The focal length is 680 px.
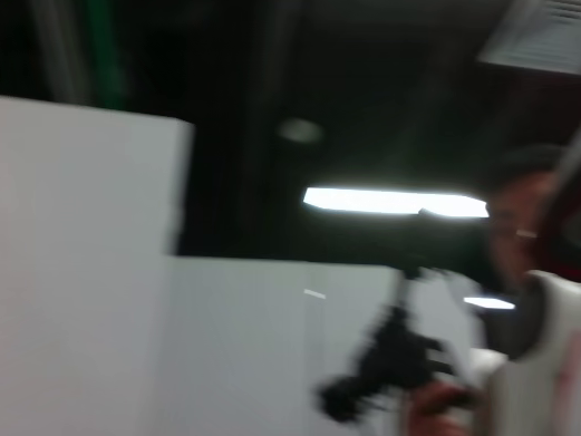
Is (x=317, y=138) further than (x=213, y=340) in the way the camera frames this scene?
Yes

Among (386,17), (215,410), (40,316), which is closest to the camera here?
(40,316)

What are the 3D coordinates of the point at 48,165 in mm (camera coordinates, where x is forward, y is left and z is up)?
(989, 355, 77)

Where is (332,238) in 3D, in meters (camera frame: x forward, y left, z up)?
(4.035, -0.251, -0.119)

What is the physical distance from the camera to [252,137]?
3.487 m

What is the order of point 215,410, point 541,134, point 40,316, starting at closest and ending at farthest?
point 40,316, point 215,410, point 541,134

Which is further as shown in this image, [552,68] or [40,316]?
[552,68]

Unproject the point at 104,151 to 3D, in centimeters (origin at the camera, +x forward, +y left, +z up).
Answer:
(102.3, 28.2, 10.2)

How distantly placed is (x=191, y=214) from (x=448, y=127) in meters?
1.545

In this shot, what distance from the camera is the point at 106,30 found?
2.836m

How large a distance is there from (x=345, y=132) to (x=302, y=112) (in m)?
0.284

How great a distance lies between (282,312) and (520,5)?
6.097 ft

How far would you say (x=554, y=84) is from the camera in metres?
3.231

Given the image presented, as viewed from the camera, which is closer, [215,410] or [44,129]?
[44,129]

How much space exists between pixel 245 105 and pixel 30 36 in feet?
3.317

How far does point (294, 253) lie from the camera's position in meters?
4.008

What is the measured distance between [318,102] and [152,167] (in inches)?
97.04

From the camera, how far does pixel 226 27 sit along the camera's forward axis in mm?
2940

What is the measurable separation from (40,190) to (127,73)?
7.213 ft

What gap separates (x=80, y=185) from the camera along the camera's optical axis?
0.986 metres

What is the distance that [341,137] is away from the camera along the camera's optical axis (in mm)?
3651

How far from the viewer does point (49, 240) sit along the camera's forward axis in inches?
36.82

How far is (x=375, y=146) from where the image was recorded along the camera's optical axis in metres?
3.716
